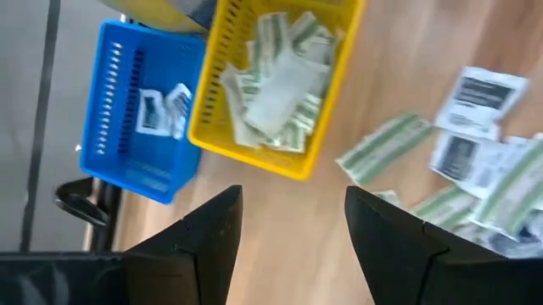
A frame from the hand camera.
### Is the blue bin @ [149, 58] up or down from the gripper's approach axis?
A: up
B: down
A

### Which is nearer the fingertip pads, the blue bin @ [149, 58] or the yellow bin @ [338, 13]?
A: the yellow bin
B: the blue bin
A

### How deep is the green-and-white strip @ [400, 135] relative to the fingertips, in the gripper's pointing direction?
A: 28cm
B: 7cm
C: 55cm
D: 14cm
D

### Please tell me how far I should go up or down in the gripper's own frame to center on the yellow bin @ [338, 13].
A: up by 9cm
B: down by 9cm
A

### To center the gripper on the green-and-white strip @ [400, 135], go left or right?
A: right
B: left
A

